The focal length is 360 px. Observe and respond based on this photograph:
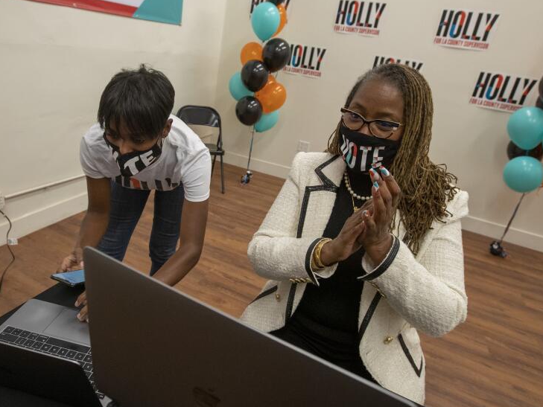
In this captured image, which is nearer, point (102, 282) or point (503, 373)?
point (102, 282)

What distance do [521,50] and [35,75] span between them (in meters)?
3.71

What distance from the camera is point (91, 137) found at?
1.15 m

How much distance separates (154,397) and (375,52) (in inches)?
145

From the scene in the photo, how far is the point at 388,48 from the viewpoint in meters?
3.47

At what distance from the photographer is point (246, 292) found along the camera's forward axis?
221cm

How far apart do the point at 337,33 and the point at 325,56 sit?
9.6 inches

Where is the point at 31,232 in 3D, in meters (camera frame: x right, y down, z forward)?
(-1.61, 0.20, 2.43)

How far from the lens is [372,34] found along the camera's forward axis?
3492 mm

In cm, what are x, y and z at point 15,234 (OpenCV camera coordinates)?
(-165, 20, 233)

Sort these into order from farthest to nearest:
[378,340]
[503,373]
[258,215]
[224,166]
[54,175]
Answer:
[224,166]
[258,215]
[54,175]
[503,373]
[378,340]

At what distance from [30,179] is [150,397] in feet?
7.67

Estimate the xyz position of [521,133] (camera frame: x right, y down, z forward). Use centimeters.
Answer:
(197, -55, 282)

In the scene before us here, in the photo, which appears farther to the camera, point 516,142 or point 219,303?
point 516,142

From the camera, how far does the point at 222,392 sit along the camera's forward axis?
0.43 metres

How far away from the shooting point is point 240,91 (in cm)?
359

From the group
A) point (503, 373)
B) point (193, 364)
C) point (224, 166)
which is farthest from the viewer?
point (224, 166)

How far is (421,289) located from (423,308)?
5 cm

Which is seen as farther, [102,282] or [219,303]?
[219,303]

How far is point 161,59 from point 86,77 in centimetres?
86

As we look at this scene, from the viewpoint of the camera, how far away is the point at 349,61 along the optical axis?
3.65 m

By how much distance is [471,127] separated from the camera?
11.0 feet

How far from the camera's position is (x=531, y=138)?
2.81 m
